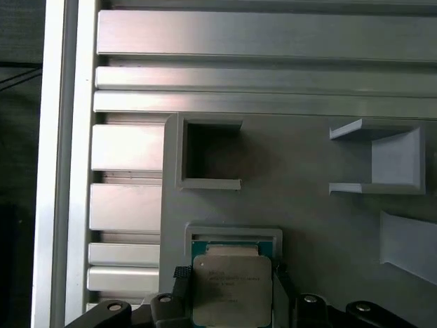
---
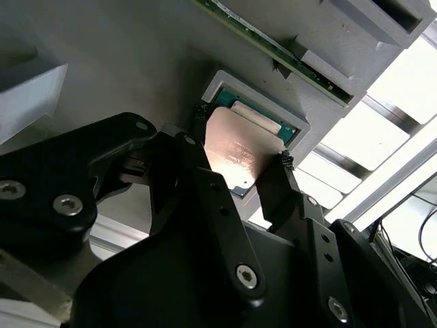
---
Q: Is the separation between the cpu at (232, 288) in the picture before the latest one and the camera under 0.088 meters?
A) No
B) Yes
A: A)
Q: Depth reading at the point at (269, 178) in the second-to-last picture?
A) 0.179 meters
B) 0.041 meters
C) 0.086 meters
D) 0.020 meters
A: A)
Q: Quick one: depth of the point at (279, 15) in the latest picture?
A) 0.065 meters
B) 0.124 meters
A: B)
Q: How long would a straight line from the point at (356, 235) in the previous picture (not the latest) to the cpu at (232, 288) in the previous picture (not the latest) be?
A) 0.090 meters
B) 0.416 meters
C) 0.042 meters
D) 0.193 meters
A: A)
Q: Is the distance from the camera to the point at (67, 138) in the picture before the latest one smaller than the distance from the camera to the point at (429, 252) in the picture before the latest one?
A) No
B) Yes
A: A)
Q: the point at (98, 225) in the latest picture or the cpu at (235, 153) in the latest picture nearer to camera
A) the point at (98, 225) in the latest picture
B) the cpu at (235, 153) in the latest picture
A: B)
